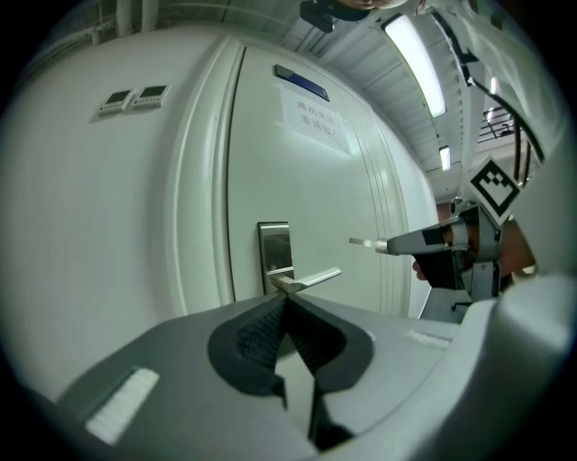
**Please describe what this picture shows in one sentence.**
A wide-angle view from a gripper shows a pale door with a metal lever and a paper notice, beside a plain wall, with another device bearing a black-and-white square marker on the right.

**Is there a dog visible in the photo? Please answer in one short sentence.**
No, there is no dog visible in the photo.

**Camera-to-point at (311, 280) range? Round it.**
9 inches.

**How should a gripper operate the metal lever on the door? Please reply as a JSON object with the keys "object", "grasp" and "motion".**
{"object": "door lever", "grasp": "close the jaws gently around the free end of the lever", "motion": "rotate the lever downward slowly, then try moving the door gently without forcing it"}

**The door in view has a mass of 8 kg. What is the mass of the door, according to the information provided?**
8 kg

